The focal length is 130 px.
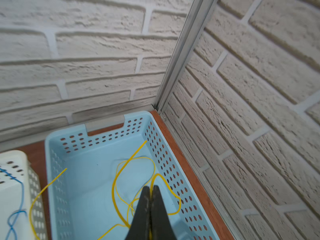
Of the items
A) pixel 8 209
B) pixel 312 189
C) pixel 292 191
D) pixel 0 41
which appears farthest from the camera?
pixel 292 191

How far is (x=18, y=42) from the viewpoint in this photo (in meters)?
0.176

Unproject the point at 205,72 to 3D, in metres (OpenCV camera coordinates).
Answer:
(0.110, -0.108, 0.333)

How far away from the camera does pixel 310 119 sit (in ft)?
0.706

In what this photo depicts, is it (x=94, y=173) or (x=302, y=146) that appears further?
(x=94, y=173)

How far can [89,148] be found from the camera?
29.7cm

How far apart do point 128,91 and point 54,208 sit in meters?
0.272

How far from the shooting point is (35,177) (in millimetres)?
224

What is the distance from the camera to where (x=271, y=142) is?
0.262 metres

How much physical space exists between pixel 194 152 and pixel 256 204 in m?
0.181

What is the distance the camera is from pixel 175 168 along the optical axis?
28.0cm

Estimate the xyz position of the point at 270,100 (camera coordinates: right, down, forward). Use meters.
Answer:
(0.193, -0.032, 0.247)

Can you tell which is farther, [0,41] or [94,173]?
[94,173]

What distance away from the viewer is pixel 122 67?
0.299 meters

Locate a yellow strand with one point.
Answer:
(167, 184)

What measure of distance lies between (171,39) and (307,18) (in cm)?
21.7

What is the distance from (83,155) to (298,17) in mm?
431

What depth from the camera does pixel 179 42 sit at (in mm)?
329
